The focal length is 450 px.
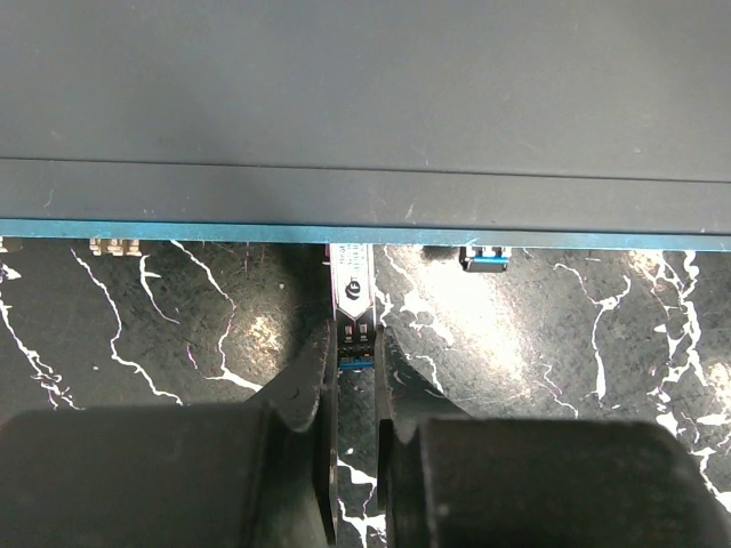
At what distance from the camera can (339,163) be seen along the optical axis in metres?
0.12

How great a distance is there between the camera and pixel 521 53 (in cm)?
12.4

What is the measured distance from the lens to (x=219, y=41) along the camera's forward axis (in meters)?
0.12

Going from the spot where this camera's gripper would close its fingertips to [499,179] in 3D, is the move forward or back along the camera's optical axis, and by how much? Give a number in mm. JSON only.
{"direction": "back", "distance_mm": 23}

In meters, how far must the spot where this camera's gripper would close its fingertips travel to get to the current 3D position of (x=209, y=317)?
0.06

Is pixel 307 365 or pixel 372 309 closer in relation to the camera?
pixel 307 365

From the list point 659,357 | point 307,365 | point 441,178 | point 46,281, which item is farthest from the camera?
point 659,357

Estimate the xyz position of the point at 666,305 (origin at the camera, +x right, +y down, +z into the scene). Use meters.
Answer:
(0.123, 0.011, 0.181)

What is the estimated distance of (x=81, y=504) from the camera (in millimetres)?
30

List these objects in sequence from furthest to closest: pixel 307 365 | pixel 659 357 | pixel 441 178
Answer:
1. pixel 659 357
2. pixel 441 178
3. pixel 307 365

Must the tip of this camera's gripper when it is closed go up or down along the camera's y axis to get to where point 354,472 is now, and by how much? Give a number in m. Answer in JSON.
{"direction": "down", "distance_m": 0.058}

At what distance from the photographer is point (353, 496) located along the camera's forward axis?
6.98 inches

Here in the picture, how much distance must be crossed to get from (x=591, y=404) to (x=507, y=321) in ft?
0.17

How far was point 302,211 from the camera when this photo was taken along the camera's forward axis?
123mm

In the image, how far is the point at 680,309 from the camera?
7.14 inches

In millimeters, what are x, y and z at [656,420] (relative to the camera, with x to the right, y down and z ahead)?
(22, 11, 34)

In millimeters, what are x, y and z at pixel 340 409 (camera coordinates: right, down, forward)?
(-10, 51, 174)

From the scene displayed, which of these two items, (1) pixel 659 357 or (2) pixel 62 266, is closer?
(2) pixel 62 266

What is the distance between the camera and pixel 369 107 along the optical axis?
0.12 meters

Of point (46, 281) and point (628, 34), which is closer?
point (628, 34)

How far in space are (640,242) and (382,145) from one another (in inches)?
3.23

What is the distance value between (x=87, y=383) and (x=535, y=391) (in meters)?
0.17

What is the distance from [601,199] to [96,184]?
0.463 feet

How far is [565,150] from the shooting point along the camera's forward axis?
0.13 metres

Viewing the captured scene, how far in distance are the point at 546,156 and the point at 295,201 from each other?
7.2 cm

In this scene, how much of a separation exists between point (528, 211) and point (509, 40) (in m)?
0.05

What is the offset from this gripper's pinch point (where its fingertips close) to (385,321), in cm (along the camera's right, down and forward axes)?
(0.9, -0.3, 2.3)
